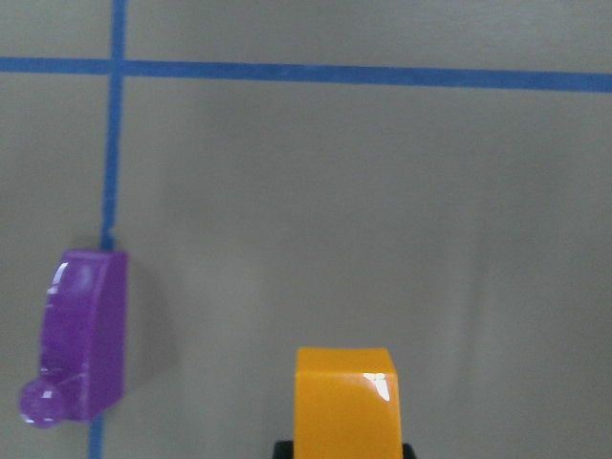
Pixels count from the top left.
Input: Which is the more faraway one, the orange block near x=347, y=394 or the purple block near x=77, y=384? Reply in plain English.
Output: The farther one is the purple block.
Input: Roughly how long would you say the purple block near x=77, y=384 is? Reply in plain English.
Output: 95 millimeters end to end.
